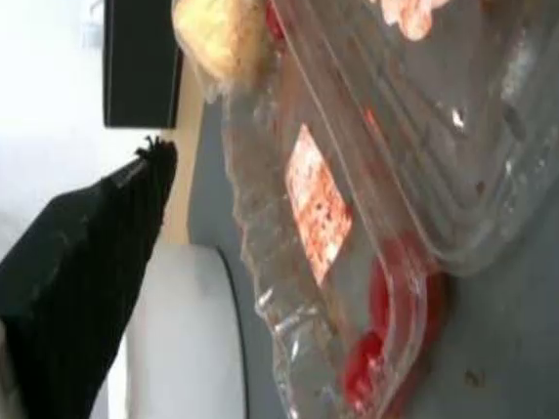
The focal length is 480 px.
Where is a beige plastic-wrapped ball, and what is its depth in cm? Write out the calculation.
Location: (219, 4)
Endpoints: (173, 14), (263, 12)
Apparent span = sqrt((263 - 173)^2 + (14 - 12)^2) = 90 px
Actual span ≈ 5.9 cm
Depth = focal length * actual span / apparent span = 480 * 5.9 / 90 = 31.5 cm
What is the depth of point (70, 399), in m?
0.08
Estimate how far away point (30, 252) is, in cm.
8.1
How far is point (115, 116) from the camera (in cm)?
66.2
